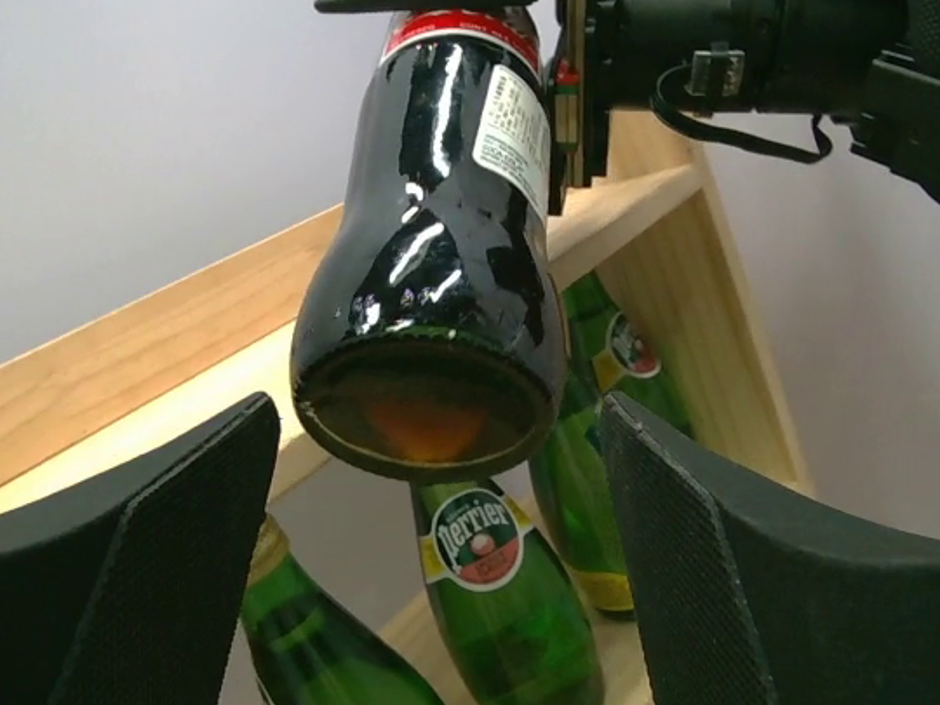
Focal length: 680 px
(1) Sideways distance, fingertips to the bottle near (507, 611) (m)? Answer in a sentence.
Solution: The side-to-side move that centers the gripper on the bottle near (507, 611) is 0.025 meters right.
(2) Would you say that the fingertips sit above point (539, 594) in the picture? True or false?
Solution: True.
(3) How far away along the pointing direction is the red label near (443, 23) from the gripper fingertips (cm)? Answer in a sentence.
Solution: For the fingertips to be even with the red label near (443, 23), the arm must advance 13.2 centimeters.
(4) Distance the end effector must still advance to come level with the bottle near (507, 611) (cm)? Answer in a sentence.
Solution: Along the tool axis, the bottle near (507, 611) sits beyond the tool tip by 1.3 centimeters.
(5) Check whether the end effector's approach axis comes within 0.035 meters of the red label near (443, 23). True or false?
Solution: True
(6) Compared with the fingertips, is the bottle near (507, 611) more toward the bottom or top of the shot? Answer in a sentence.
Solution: The bottle near (507, 611) is closer to the bottom edge than the fingertips.
